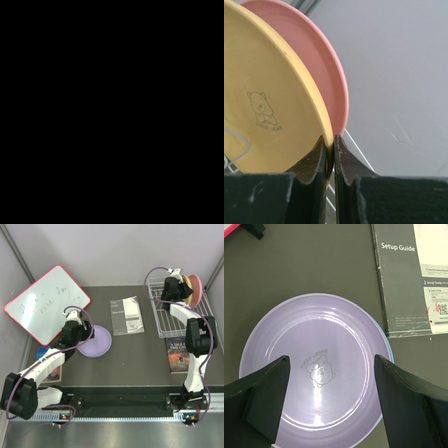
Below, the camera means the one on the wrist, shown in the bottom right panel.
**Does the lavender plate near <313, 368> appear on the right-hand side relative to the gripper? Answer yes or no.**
no

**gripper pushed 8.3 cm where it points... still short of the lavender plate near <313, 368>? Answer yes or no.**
no

